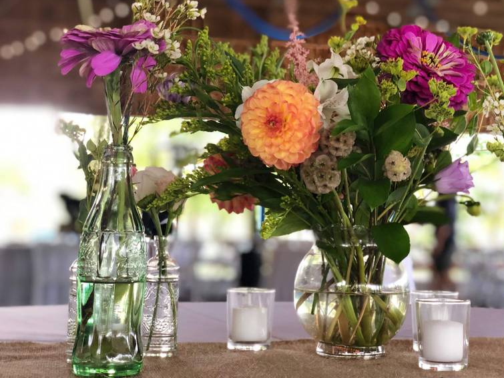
Work out how far the glass votive candle holder seen at x=442, y=334 is from the camera's viewpoint. In inches, please. Number only. 46.2
Work out how far the clear glass bowl vase seen at x=350, y=295 is from the camera's viewpoint. In inches, please. Number only. 47.7
Work out how far the white pillar candle seen at x=442, y=340 is from the camera's viewpoint. In inches, please. Number only. 46.3
Work out how far the pink astilbe sprig is from the camera's viewpoint. In inches, please. Number only. 48.3
Work out how far the clear bottle with stems seen at x=161, y=302 is from the camera's viewpoint. In inches, please. Number only. 48.7
